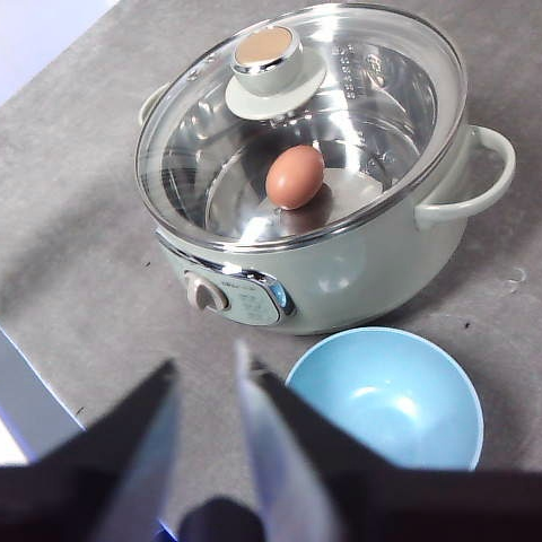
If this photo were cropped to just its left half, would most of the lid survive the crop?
No
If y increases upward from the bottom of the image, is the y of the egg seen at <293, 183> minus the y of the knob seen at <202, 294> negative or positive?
Positive
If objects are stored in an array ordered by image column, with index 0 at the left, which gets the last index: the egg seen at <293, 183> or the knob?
The egg
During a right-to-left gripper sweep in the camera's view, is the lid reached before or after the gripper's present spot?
Before
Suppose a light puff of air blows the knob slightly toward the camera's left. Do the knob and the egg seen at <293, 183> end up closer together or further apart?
Further apart
